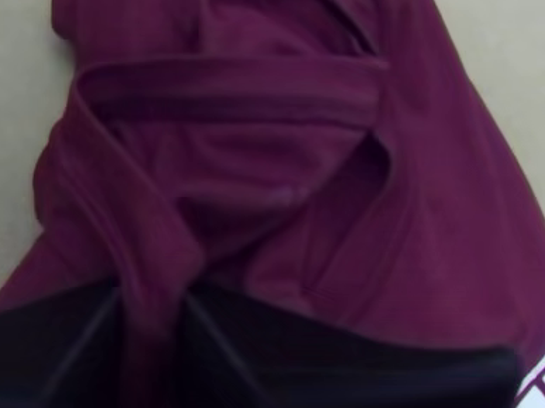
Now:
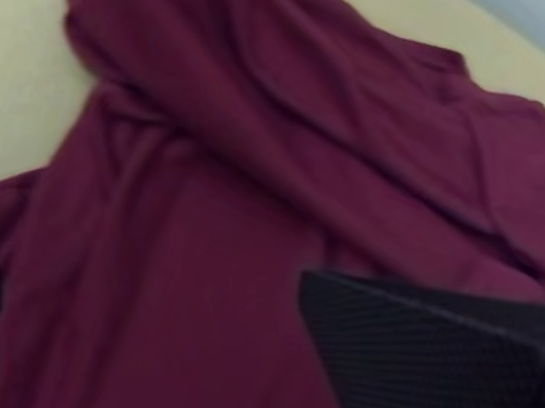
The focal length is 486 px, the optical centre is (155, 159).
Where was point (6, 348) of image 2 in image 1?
hidden
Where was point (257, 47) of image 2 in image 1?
moved
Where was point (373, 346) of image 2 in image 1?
on the gripper
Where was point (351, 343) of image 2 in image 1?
on the gripper
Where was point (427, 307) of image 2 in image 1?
on the gripper
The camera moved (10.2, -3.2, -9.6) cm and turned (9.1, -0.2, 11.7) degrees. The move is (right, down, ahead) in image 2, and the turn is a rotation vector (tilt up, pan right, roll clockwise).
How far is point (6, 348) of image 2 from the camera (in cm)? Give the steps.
Same point in image 1: hidden, so can't triangulate
Depth ≈ 20.7 cm
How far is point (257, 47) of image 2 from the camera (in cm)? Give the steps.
Same point in image 1: it moved, so can't triangulate
Depth ≈ 26.2 cm
